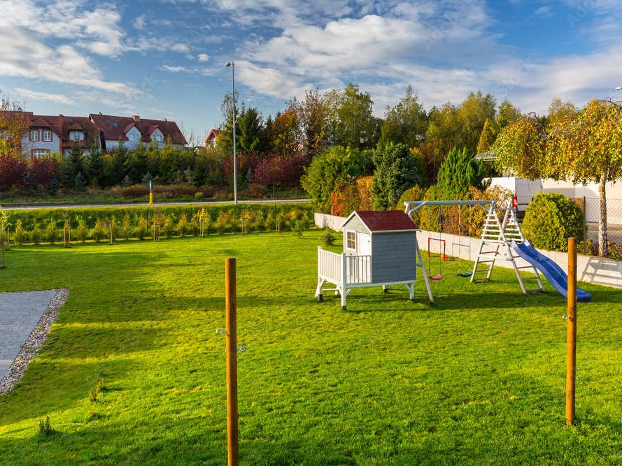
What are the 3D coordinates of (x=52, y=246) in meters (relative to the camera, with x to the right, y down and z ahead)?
(-12.09, 0.62, 19.96)

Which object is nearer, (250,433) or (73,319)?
(250,433)

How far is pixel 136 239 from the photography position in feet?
72.9

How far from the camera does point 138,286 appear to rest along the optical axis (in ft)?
37.4

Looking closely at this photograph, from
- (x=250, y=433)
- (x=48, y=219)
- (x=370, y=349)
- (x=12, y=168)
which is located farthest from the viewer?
(x=12, y=168)

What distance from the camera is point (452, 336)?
7.20m

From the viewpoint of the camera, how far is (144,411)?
4.62 m

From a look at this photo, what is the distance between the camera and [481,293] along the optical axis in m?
10.4

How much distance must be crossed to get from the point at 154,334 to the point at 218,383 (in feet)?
9.16

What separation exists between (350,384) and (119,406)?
2668 mm

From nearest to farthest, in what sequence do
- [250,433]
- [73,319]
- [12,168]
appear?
[250,433], [73,319], [12,168]

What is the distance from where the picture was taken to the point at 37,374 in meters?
6.09

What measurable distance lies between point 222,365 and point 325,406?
6.51ft

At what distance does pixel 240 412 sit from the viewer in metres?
4.55

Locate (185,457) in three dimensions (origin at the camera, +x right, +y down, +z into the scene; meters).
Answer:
(-1.08, 1.93, 3.70)

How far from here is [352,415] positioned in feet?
14.6

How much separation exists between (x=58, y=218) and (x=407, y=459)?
24.0 m

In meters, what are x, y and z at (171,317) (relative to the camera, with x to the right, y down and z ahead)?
(-2.80, 1.70, 8.66)

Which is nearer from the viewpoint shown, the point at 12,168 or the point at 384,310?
the point at 384,310

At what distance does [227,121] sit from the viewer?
47352 millimetres

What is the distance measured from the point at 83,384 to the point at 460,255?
1291 cm

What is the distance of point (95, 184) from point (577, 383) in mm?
40468

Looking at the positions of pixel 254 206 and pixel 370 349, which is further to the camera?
pixel 254 206
